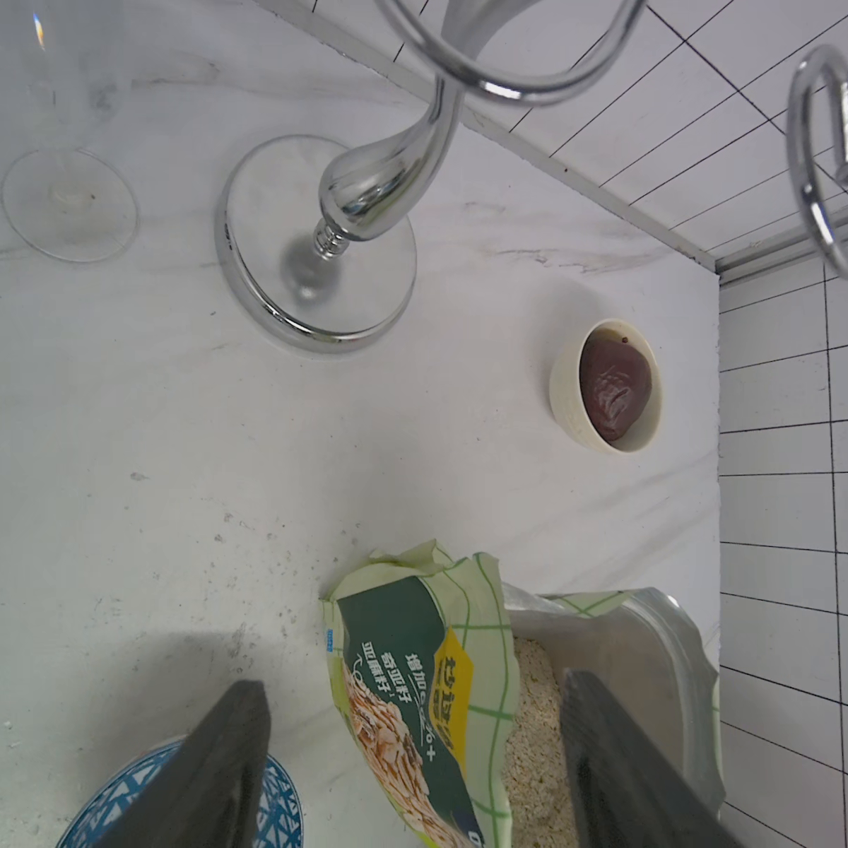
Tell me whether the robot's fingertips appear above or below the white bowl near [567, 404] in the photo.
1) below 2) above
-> 1
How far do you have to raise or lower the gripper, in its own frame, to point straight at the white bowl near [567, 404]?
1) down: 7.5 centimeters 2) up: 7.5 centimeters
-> 1
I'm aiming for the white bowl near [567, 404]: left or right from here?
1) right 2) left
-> 1
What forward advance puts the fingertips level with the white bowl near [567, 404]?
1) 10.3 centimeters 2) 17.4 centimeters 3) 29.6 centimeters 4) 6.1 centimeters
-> 3
